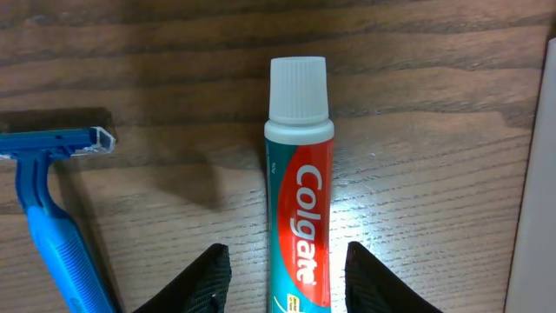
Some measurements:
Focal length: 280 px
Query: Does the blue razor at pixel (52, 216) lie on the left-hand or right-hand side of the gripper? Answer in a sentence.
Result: I'd say left.
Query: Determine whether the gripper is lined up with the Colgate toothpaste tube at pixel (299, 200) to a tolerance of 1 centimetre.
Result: no
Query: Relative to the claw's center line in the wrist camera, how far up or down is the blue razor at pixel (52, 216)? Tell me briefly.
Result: Estimate: 1.5 centimetres up.
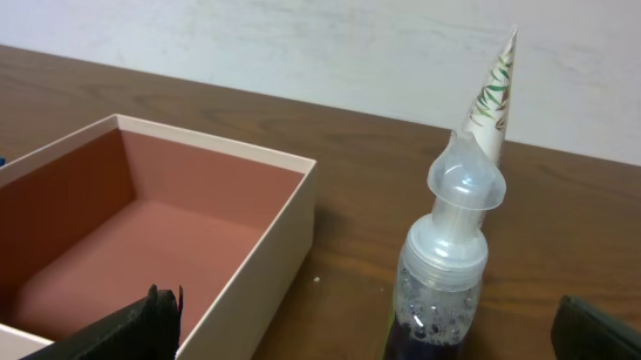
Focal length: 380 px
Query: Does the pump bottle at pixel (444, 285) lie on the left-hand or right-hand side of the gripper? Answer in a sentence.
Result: I'd say right.
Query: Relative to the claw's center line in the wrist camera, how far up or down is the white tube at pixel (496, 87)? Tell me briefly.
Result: Estimate: 2.2 centimetres up.
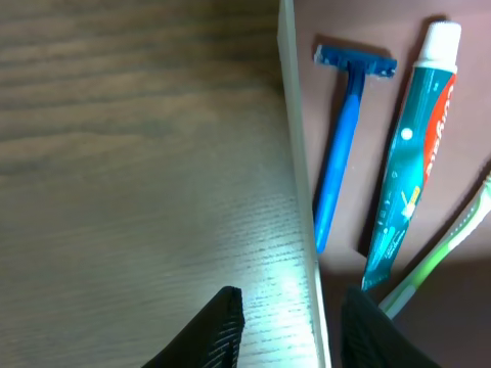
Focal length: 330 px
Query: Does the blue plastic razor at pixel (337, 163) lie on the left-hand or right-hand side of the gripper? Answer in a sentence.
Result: I'd say right.
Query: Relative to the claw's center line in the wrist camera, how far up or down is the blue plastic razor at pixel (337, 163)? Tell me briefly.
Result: Estimate: 0.1 centimetres up.
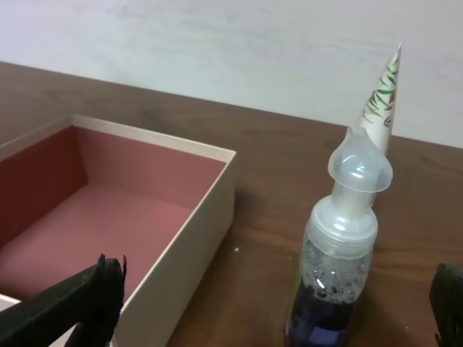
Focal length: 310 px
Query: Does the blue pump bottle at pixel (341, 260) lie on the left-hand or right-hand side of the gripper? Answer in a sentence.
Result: I'd say right.
